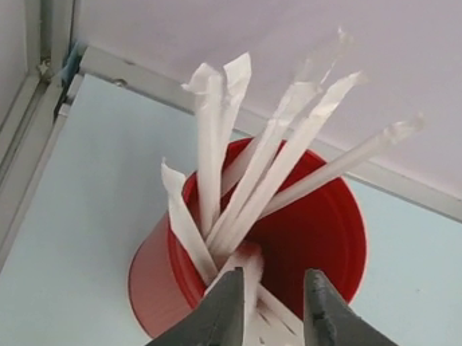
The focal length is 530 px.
**Question:** Where is the red cup at pixel (x=318, y=232) left-right relative to the gripper fingers, and how far? Roughly is fine. Reply in plain English.
**Answer:** The side-to-side move that centers the gripper on the red cup at pixel (x=318, y=232) is 3cm to the right.

**Question:** Tell me the sideways distance I'd have to cover to line up with the white straw at pixel (x=309, y=126). Roughly is fine. Reply in plain English.
**Answer:** The TCP must translate sideways to align with the white straw at pixel (x=309, y=126), by 2cm to the right.

**Question:** What's the approach-axis offset to the white straw at pixel (x=309, y=126) from the fingertips? Roughly is fine. Reply in plain English.
**Answer:** The white straw at pixel (x=309, y=126) lies ahead of the gripper tips, along the gripper axis, by 11cm.

